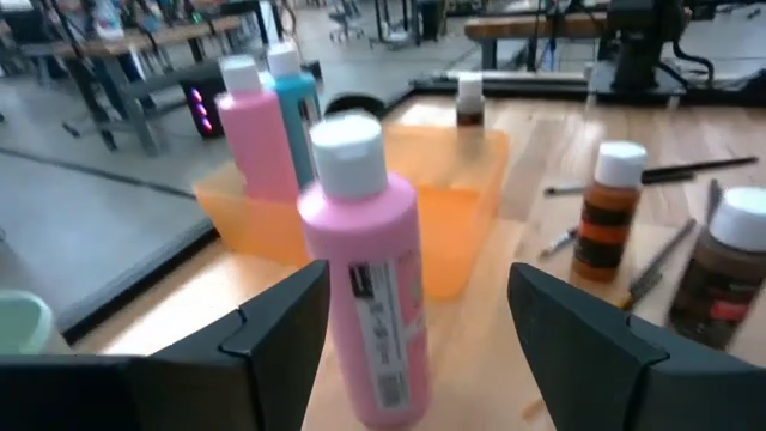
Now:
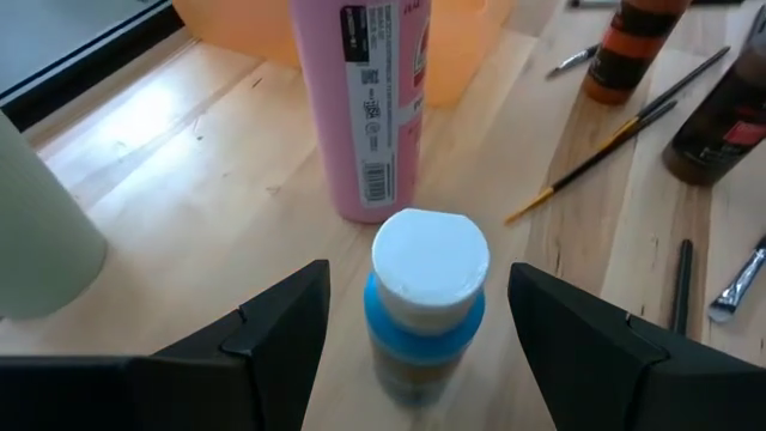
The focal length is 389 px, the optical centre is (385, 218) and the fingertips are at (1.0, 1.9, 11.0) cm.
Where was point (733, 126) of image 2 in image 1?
[713, 304]
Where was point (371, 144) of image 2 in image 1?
[383, 358]
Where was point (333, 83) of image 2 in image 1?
[346, 314]
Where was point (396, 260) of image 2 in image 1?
out of view
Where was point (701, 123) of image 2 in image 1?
[687, 299]
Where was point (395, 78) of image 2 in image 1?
[397, 306]
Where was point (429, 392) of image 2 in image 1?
out of view
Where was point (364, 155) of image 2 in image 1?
[377, 368]
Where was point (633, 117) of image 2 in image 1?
[626, 293]
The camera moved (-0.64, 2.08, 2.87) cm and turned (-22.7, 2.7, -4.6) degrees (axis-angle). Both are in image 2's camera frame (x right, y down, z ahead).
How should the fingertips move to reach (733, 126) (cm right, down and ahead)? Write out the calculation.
In image 1: (713, 304)
Lens distortion: small
With the camera's turn undone = (713, 304) rotated by (22.7, -2.7, 4.6) degrees = (675, 172)
Disparity in x = 675 − 733 = -58 px
Pixels from centre = 675 − 385 = 290 px
Depth = (focal length × move right − pixels from centre × move ahead) ÷ disparity = (389 × (-0.64) − 290 × 2.87) ÷ (-58) = (-248.96 − 832.3) ÷ (-58) = -1081.26 ÷ (-58) = 18.6 cm
Right of the camera ≈ 16.9 cm
Down from the camera ≈ -4.5 cm
Offset = (right, down, depth) − fingertips = (16.9, -4.5, 18.6) − (1.0, 1.9, 11.0) = (15.9, -6.4, 7.6) cm
Would the fingertips close on that exact spot? no
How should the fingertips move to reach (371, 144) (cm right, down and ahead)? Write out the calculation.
In image 1: (383, 358)
Lens distortion: small
With the camera's turn undone = (383, 358) rotated by (22.7, -2.7, 4.6) degrees = (361, 197)
Disparity in y = 197 − 144 = 53 px
Pixels from centre = 197 − 218 = -21 px
Depth = (focal length × move down − pixels from centre × move ahead) ÷ disparity = (389 × 2.08 − (-21) × 2.87) ÷ 53 = (809.12 − (-60.27)) ÷ 53 = 869.39 ÷ 53 = 16.4 cm
Right of the camera = (x − centre x) × depth ÷ focal length = (371 − 385) × 16.4 ÷ 389 = -0.6 cm
Down from the camera = (y − centre y) × depth ÷ focal length = (144 − 218) × 16.4 ÷ 389 = -3.1 cm
Offset = (right, down, depth) − fingertips = (-0.6, -3.1, 16.4) − (1.0, 1.9, 11.0) = (-1.6, -5.0, 5.4) cm
Would the fingertips close on that exact spot? no
